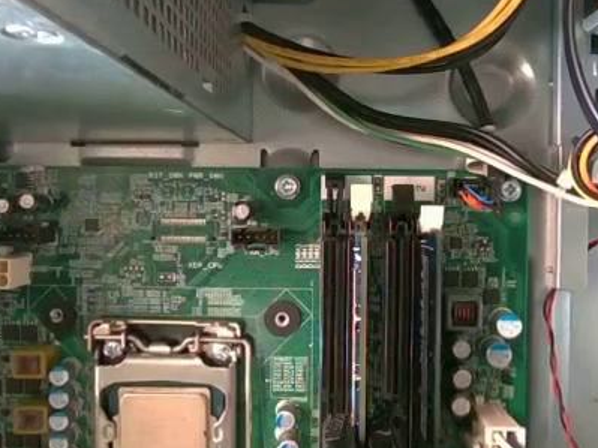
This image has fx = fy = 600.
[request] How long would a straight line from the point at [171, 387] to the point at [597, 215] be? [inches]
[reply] Just about 6.1 inches.
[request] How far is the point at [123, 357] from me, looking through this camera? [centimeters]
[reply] It's about 19.5 centimeters away.
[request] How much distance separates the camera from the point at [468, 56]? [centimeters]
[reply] 16.2 centimeters.
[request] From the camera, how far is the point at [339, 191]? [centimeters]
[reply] Roughly 18.6 centimeters from the viewpoint.
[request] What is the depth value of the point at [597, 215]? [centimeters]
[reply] Roughly 20.1 centimeters.
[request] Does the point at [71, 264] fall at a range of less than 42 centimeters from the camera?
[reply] yes
